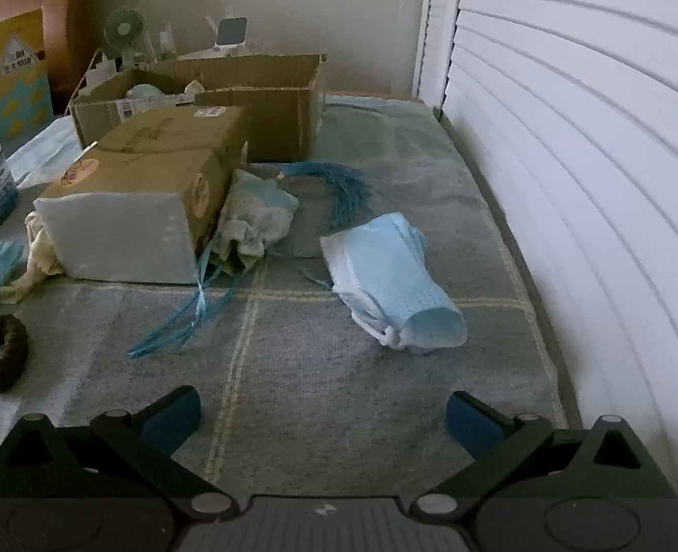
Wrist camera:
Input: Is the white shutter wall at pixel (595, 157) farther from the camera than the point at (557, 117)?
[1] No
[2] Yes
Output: [1] No
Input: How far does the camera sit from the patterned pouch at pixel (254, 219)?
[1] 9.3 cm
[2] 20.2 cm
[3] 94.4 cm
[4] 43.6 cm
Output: [2] 20.2 cm
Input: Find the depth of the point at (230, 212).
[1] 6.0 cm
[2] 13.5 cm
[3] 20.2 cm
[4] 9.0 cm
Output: [3] 20.2 cm
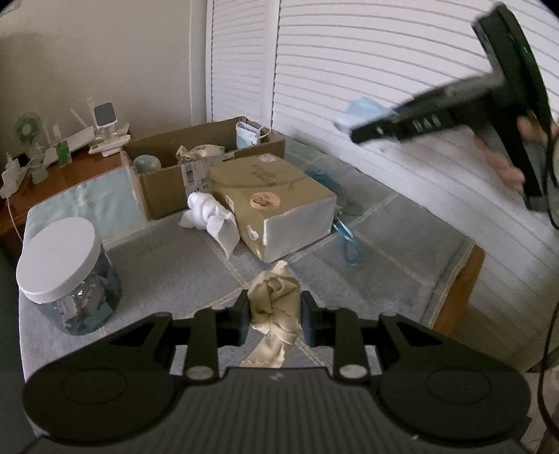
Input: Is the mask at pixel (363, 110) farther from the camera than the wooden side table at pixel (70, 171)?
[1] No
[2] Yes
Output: [1] No
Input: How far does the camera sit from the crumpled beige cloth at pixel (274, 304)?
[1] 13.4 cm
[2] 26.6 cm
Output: [1] 13.4 cm
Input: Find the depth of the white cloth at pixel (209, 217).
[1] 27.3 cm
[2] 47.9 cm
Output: [1] 27.3 cm
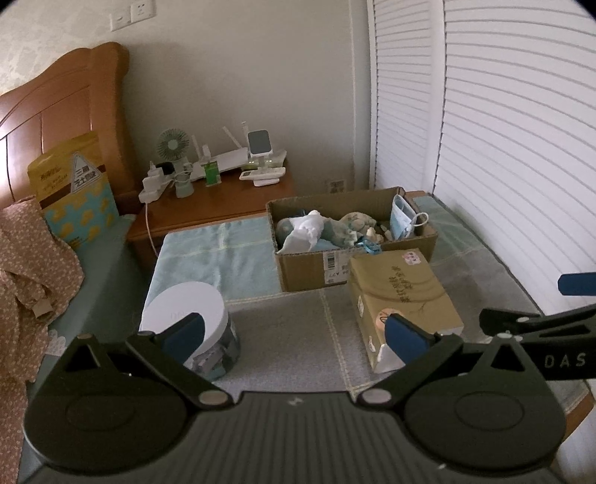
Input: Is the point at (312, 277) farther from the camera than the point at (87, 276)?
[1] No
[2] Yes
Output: [1] No
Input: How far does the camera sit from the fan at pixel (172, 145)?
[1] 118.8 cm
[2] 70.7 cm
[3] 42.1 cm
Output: [2] 70.7 cm
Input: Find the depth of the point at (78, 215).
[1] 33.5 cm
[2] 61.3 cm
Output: [2] 61.3 cm
